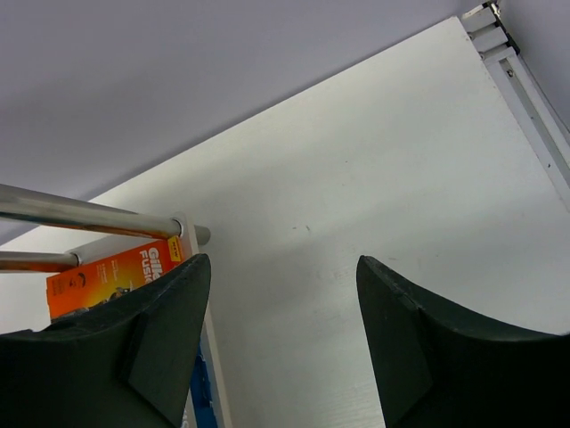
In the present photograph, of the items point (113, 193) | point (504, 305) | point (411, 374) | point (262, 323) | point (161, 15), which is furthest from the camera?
point (113, 193)

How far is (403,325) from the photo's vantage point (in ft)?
0.296

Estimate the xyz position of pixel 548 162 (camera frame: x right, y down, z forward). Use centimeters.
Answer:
(27.9, -5.3, 36.5)

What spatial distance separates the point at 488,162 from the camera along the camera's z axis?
38.1 centimetres

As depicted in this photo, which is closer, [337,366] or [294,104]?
[337,366]

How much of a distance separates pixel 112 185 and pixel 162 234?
214 millimetres

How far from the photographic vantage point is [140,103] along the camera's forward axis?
1.274ft

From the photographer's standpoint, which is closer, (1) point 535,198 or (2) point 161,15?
(2) point 161,15

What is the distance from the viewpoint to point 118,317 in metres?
0.080

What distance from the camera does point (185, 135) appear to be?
0.477m

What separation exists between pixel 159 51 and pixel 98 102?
3.66 inches

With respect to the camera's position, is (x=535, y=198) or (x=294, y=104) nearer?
(x=535, y=198)

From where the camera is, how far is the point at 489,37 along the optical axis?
411mm

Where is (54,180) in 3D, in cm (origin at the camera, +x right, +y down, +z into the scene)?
(-31.5, -4.4, 47.8)

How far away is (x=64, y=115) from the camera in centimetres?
36.7

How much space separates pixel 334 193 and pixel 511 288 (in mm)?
213

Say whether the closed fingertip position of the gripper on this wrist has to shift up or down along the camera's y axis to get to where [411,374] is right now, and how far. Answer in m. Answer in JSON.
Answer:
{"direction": "down", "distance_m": 0.021}

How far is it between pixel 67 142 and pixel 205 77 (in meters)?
0.184

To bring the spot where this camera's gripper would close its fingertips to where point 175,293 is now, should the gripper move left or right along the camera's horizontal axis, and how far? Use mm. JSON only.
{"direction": "left", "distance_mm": 30}

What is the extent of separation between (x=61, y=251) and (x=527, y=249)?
2.095 ft

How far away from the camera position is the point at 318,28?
14.43 inches

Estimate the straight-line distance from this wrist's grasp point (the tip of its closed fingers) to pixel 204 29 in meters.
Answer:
0.264

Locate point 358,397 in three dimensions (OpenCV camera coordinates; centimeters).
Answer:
(8.4, 20.5, 38.7)

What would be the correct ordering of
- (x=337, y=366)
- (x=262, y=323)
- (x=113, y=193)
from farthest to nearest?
(x=113, y=193), (x=262, y=323), (x=337, y=366)

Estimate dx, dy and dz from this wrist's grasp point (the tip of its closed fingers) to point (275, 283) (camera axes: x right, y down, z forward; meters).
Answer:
(-0.006, 0.069, 0.287)

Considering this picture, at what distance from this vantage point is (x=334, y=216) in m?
0.426

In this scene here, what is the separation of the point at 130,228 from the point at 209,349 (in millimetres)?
150
